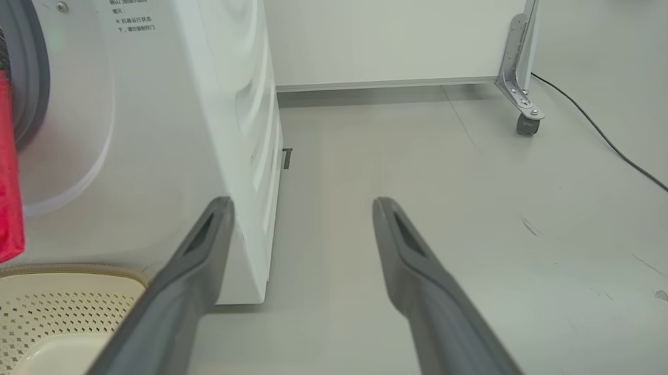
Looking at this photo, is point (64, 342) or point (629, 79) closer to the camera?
point (64, 342)

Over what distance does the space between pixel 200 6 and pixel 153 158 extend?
0.463 ft

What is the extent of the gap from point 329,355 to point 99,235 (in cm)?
32.2

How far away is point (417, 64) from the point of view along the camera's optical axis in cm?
89.5

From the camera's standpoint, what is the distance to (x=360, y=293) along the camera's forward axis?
0.546 m

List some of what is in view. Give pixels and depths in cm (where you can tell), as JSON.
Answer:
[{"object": "washer", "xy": [174, 96], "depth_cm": 27.5}, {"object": "basket", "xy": [15, 356], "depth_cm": 43.0}, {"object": "dark cable", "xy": [644, 172]}, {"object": "caster", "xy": [525, 125], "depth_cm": 84.2}]

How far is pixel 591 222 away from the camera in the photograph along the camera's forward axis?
0.658 meters

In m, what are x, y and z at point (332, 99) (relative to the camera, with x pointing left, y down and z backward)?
(0.006, -0.251, -1.011)

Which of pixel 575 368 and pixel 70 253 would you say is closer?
pixel 70 253

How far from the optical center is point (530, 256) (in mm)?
605

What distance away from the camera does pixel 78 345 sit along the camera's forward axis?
0.463 m

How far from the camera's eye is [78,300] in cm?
43.1

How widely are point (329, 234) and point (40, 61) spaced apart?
480mm

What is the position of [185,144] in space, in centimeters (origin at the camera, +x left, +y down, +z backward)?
(13.3, -3.8, -30.7)

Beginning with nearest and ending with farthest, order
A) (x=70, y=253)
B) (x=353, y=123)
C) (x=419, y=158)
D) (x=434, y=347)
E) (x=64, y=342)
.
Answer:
(x=434, y=347)
(x=70, y=253)
(x=64, y=342)
(x=419, y=158)
(x=353, y=123)

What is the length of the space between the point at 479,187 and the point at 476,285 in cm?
23.1

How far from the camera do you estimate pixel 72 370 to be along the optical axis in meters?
0.439

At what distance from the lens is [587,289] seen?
560mm
